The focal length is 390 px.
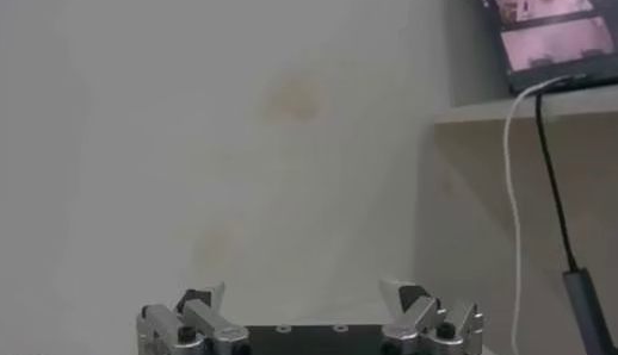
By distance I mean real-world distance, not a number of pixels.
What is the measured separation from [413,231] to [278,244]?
0.218 metres

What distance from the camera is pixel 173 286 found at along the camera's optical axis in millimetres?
520

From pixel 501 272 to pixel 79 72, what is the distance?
0.709 metres

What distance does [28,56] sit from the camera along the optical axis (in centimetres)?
45.3

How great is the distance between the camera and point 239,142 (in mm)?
536

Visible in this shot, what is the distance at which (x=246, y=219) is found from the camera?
54.5cm

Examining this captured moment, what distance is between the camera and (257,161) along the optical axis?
0.545 meters

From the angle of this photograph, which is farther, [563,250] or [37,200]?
[563,250]

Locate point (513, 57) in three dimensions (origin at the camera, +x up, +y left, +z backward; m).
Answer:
(0.172, -0.293, -0.592)

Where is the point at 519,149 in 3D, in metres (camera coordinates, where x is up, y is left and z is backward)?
(0.045, -0.345, -0.669)

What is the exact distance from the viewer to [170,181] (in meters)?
0.511

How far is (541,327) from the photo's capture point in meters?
0.715

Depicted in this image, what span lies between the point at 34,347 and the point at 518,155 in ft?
2.533

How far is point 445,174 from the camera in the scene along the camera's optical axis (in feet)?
2.093

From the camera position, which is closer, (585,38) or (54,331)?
(54,331)

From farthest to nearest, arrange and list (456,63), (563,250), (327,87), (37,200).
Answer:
(563,250), (456,63), (327,87), (37,200)

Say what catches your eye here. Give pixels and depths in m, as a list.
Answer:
- screen [568,20]: 0.613 m

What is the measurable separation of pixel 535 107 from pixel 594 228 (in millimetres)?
437
